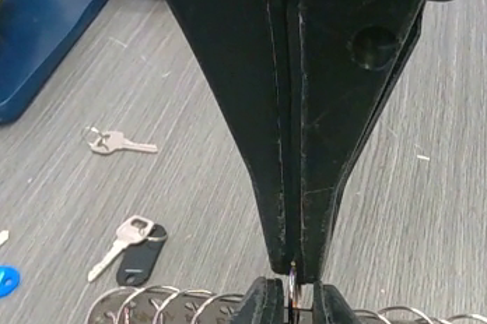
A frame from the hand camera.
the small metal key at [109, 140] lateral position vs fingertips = left: 14 cm
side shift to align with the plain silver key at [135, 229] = left: 11 cm
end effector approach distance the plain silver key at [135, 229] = 14 cm
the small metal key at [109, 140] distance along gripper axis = 23 cm
